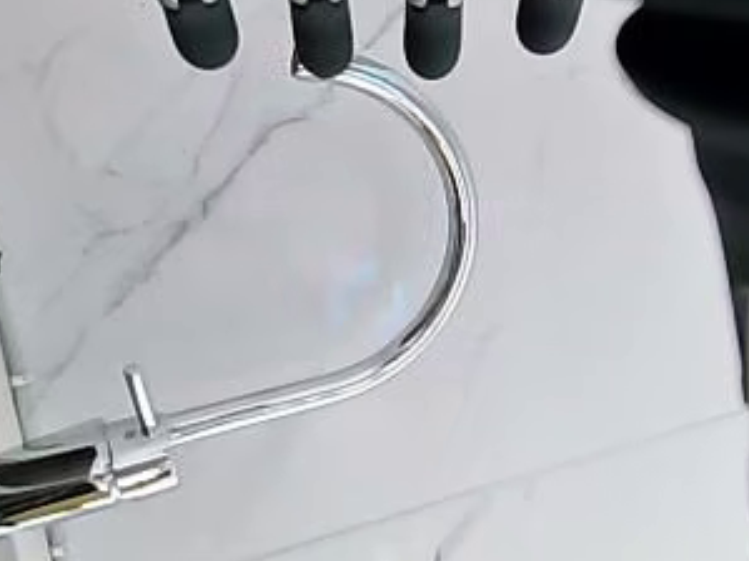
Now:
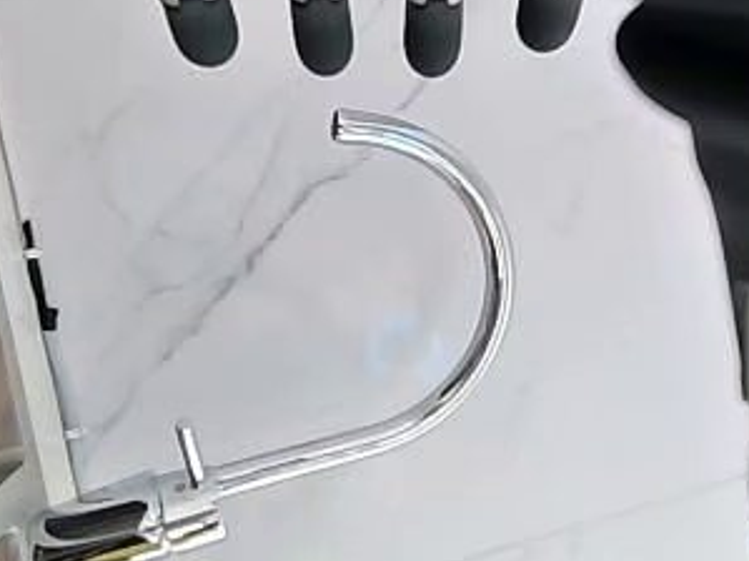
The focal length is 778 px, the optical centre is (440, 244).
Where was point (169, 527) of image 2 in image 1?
[118, 474]
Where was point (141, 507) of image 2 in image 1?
[91, 453]
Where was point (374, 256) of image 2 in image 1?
[335, 203]
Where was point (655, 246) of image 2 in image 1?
[620, 198]
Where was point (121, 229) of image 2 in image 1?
[67, 168]
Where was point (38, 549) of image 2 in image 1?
out of view
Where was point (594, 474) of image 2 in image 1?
[553, 424]
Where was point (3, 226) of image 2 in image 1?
out of view
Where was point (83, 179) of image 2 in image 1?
[26, 113]
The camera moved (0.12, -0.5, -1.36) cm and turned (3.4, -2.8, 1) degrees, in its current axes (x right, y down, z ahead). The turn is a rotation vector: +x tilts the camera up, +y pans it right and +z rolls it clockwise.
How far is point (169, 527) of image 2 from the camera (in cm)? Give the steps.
Match in image 1: (118, 474)
Lens distortion: small
Corrected for the turn = (118, 474) rotated by (-3.4, 2.8, -1) degrees = (160, 526)
Disparity in x = 160 - 169 = -9 px, too small to triangulate
Depth by eye ~ 43.1 cm
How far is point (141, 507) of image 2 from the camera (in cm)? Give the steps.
Match in image 1: (91, 453)
Lens distortion: small
Corrected for the turn = (91, 453) rotated by (-3.4, 2.8, -1) degrees = (134, 504)
Disparity in x = 134 - 141 = -7 px, too small to triangulate
Depth by eye ~ 43.3 cm
